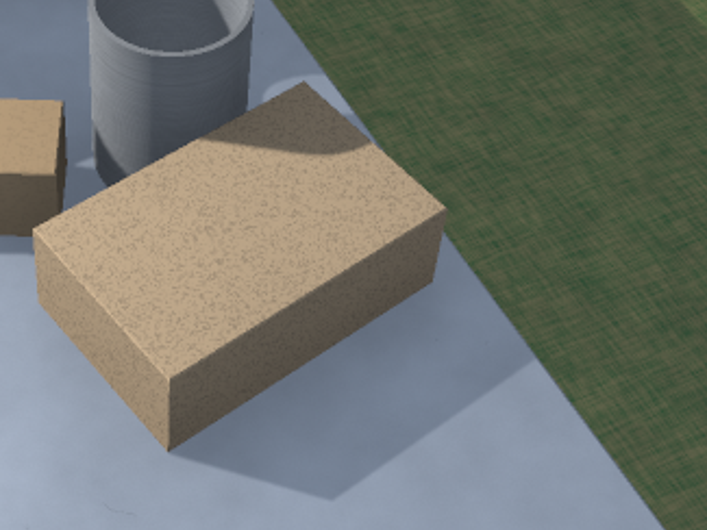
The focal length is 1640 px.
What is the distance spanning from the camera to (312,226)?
0.74 meters

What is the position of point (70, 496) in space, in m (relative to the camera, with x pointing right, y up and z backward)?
(-0.121, -0.099, -0.704)

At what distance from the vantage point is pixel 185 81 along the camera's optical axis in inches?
29.11

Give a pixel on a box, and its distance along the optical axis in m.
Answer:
[236, 261], 0.721 m

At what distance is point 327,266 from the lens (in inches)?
28.53

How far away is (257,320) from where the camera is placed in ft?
2.31

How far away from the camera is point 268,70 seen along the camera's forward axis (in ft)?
2.87

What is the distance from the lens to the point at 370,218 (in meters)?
0.74

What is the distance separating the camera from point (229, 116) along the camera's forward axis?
776 millimetres

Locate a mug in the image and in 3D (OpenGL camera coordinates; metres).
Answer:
[155,85], at (-0.090, 0.081, -0.740)

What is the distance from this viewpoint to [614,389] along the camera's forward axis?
6.156 ft
